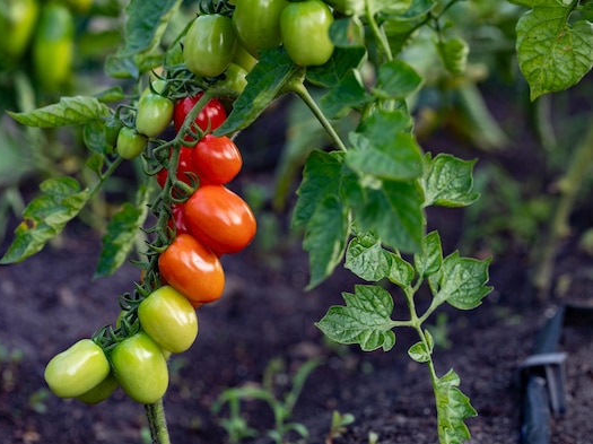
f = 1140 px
A gripper closing on the green unripe tomato at pixel (140, 368) needs an opening of about three centimetres.
The red ripe tomato at pixel (219, 219) has a width of four centimetres.
Tip to tip, the tomato cluster at pixel (175, 263) measures about nineteen centimetres.
